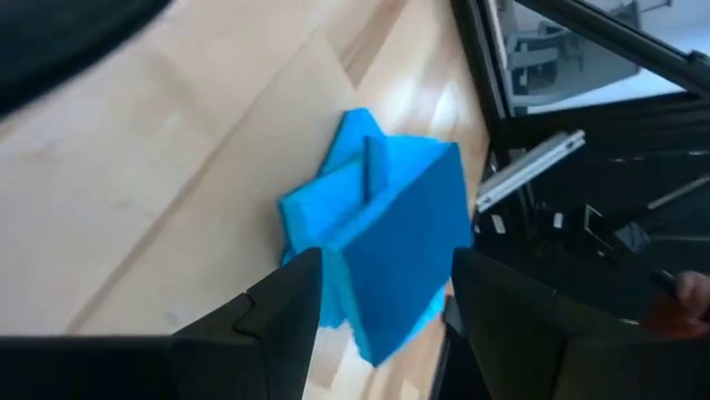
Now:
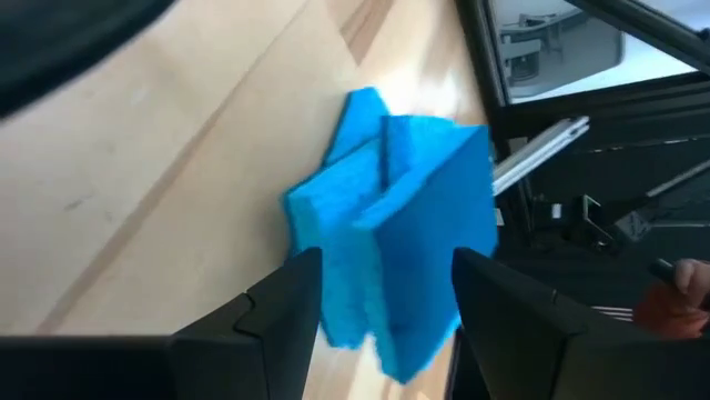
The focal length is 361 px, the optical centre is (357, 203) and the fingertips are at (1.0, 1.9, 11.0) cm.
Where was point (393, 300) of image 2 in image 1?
[367, 299]
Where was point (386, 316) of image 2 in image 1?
[360, 312]
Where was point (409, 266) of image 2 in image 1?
[383, 269]
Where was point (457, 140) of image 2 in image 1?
[430, 158]
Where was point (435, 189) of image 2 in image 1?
[407, 203]
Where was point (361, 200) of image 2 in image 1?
[346, 208]
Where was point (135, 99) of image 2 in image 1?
[166, 123]
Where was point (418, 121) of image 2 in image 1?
[398, 141]
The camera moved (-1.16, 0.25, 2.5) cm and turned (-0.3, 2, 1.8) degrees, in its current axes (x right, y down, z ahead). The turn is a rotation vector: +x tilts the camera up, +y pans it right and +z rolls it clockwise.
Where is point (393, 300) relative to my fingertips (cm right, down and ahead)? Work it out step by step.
Same point in image 1: (367, 299)
Lens distortion: small
Without the rotation = (367, 299) rotated by (0.3, -2, -1.8) degrees = (357, 297)
Disparity in x = 357 - 393 = -36 px
Pixels from centre = 357 - 357 = 0 px
Depth = (focal length * move right - pixels from centre * move ahead) / disparity = (361 * (-1.16) - 0 * 2.5) / (-36) = (-418.76 - 0) / (-36) = -418.76 / (-36) = 11.6 cm
Right of the camera = (x - centre x) * depth / focal length = (393 - 357) * 11.6 / 361 = 1.2 cm
Down from the camera = (y - centre y) * depth / focal length = (300 - 203) * 11.6 / 361 = 3.1 cm
Offset = (right, down, depth) - fingertips = (1.2, 3.1, 11.6) - (1.0, 1.9, 11.0) = (0.2, 1.2, 0.6) cm
Is that point where the fingertips would close? maybe
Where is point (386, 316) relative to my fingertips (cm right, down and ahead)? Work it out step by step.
Same point in image 1: (360, 312)
Lens distortion: small
Without the rotation = (360, 312) rotated by (0.3, -2, -1.8) degrees = (351, 310)
Disparity in x = 351 - 386 = -35 px
Pixels from centre = 351 - 357 = -6 px
Depth = (focal length * move right - pixels from centre * move ahead) / disparity = (361 * (-1.16) - (-6) * 2.5) / (-35) = (-418.76 - (-15)) / (-35) = -403.76 / (-35) = 11.5 cm
Right of the camera = (x - centre x) * depth / focal length = (386 - 357) * 11.5 / 361 = 0.9 cm
Down from the camera = (y - centre y) * depth / focal length = (316 - 203) * 11.5 / 361 = 3.6 cm
Offset = (right, down, depth) - fingertips = (0.9, 3.6, 11.5) - (1.0, 1.9, 11.0) = (-0.1, 1.7, 0.5) cm
Is that point where the fingertips would close? maybe
